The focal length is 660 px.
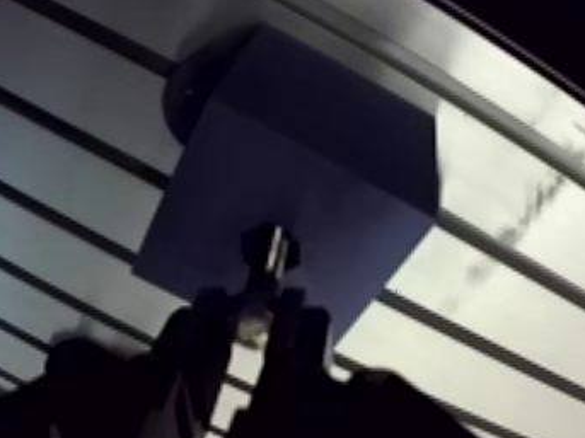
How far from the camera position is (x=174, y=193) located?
196 mm

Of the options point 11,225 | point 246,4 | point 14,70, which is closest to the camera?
point 246,4

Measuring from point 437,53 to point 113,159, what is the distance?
14.6 centimetres

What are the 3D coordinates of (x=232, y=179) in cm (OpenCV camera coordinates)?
(-1.7, -1.1, 19.0)

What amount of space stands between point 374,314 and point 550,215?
9.5 cm

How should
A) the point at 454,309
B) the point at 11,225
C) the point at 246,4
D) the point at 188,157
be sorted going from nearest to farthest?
the point at 188,157
the point at 246,4
the point at 454,309
the point at 11,225

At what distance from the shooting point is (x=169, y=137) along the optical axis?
26.9 cm

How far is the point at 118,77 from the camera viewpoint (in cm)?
25.8

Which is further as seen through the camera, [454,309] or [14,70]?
[454,309]

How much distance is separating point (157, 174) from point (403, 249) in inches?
5.35

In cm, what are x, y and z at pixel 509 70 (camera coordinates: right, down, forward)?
(7.8, -5.5, 22.7)

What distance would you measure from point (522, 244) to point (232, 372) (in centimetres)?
16.6

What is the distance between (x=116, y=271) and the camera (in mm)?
319

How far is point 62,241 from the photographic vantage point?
31.3 centimetres

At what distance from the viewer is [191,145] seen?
186 millimetres

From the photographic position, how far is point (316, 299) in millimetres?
209

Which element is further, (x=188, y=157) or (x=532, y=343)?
(x=532, y=343)

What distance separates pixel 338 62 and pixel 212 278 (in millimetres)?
92

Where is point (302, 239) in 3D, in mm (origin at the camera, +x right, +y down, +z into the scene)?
(3, 6, 198)

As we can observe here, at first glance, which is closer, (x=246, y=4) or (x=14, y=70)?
(x=246, y=4)

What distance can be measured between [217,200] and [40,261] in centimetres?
17.2

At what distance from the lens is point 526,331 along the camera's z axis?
0.294 metres

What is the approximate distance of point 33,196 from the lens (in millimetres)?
300
